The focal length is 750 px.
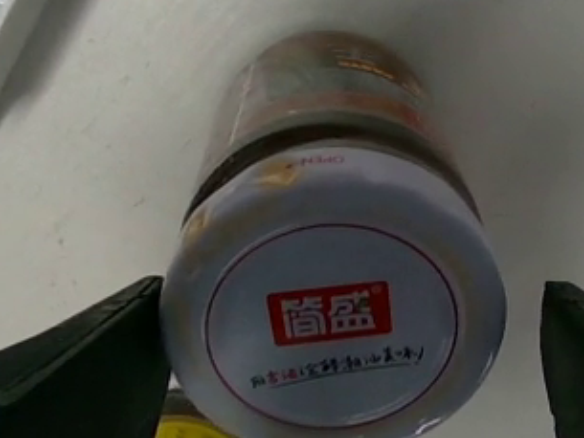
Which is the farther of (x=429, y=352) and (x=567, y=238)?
(x=567, y=238)

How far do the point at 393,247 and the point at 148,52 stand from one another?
0.364 feet

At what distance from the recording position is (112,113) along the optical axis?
21.5 centimetres

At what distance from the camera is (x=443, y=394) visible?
0.14 metres

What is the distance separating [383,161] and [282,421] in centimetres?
5.2

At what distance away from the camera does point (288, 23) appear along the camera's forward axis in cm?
20.1

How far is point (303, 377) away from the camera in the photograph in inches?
5.35

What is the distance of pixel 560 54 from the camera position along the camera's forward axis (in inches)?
7.97

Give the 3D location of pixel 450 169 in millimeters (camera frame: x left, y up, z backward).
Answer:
(-30, 9, -140)

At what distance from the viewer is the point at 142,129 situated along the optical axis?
0.712 ft

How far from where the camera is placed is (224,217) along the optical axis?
0.12 m

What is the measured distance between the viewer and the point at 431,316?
0.13 meters

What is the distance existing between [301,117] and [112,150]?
0.306 ft

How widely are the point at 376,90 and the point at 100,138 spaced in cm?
9.3

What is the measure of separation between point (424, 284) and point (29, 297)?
157mm

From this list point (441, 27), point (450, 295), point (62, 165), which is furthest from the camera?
point (62, 165)

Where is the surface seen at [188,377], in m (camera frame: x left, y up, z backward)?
(0.018, -0.028, -0.137)

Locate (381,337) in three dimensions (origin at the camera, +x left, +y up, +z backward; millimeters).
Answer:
(-16, -21, -131)

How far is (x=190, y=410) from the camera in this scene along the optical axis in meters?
0.25

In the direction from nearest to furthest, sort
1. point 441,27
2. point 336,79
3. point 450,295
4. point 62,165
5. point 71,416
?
point 71,416
point 450,295
point 336,79
point 441,27
point 62,165

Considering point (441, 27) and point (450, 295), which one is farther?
point (441, 27)

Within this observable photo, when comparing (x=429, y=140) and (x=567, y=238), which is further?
(x=567, y=238)
